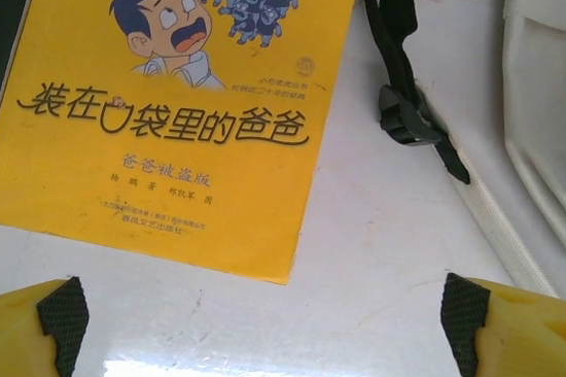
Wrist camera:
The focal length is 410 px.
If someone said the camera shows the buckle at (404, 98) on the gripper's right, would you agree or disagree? agree
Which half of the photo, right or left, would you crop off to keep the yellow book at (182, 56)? right
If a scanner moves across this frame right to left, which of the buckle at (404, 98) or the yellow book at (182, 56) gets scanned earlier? the buckle
